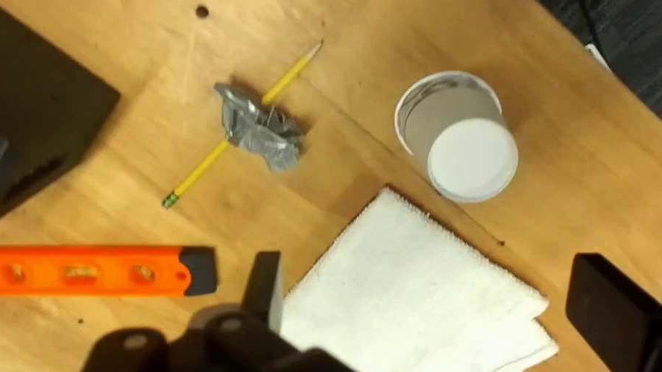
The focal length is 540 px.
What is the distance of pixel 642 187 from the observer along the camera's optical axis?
41.1cm

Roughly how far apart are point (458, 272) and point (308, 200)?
0.450ft

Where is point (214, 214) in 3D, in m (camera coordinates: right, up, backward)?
(-0.095, -0.023, -0.438)

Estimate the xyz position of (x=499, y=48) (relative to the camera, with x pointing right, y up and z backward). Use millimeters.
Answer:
(117, 96, -379)

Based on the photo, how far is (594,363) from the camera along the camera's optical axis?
0.474 metres

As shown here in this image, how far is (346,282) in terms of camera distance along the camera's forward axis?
0.452 m

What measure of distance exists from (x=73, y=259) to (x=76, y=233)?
22mm

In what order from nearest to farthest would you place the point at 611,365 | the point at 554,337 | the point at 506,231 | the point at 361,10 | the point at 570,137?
1. the point at 611,365
2. the point at 361,10
3. the point at 570,137
4. the point at 506,231
5. the point at 554,337

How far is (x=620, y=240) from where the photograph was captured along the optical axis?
428 millimetres

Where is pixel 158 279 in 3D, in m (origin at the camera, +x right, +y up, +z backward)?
(-0.144, -0.078, -0.446)

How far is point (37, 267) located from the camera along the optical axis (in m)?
0.448

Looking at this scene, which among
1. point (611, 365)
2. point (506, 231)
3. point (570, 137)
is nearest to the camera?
point (611, 365)

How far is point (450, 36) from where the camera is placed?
0.378 metres

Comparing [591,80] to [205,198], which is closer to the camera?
[591,80]

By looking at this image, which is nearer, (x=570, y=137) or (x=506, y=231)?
(x=570, y=137)

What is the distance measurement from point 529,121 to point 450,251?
4.66 inches

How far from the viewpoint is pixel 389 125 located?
0.404 m

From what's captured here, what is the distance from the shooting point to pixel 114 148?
0.422 m

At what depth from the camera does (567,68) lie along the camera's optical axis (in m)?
0.381

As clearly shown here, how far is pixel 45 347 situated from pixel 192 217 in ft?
0.676

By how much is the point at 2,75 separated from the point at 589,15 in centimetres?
121.0

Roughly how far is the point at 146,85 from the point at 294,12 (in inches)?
4.87

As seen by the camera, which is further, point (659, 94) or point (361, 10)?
point (659, 94)
